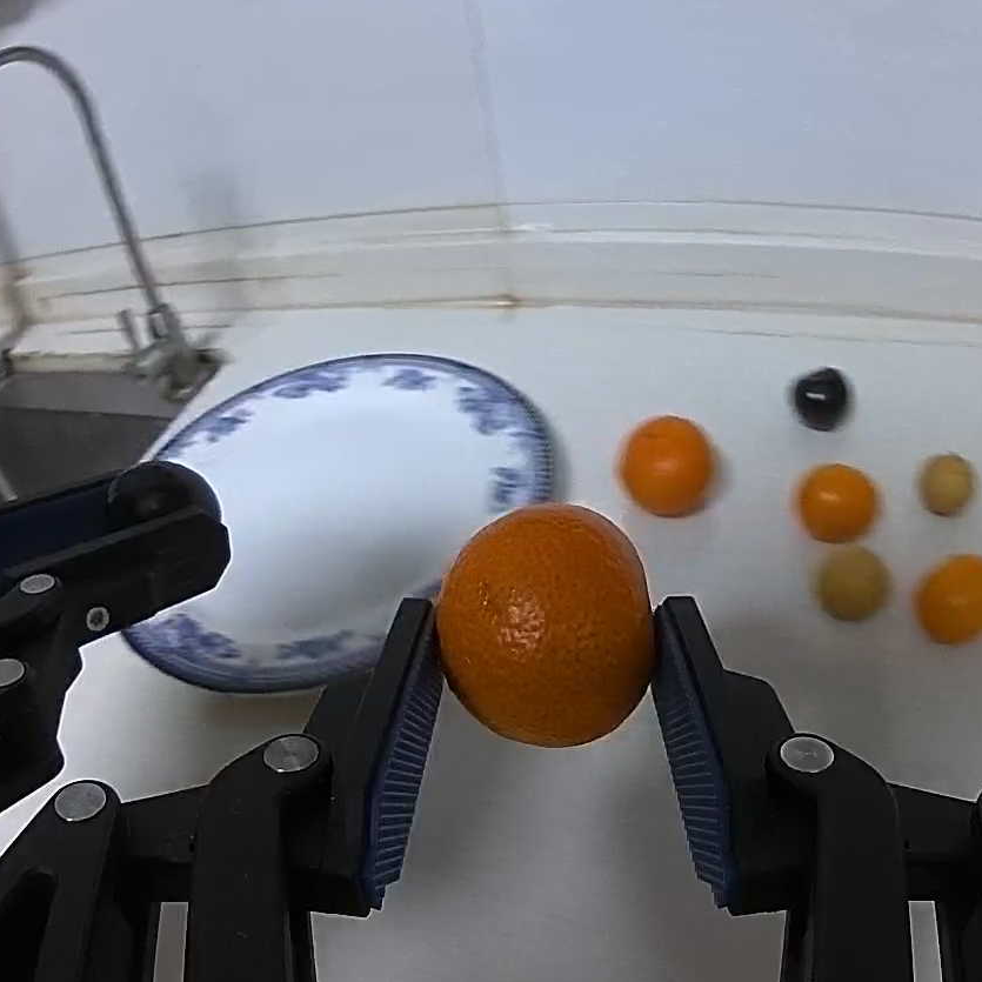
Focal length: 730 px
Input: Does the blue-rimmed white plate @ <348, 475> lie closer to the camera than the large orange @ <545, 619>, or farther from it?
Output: Farther
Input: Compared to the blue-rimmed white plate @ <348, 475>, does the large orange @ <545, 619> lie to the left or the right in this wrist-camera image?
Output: Right
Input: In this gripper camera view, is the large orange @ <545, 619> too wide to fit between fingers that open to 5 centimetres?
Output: No
